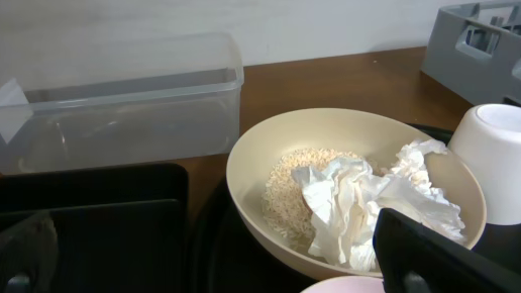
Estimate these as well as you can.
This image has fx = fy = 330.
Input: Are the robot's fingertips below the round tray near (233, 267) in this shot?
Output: No.
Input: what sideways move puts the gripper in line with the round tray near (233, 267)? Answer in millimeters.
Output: I'd say 13 millimeters to the right.
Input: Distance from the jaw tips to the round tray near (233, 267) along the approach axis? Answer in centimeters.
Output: That'd be 11.4 centimeters.
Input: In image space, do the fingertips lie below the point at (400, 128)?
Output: Yes.
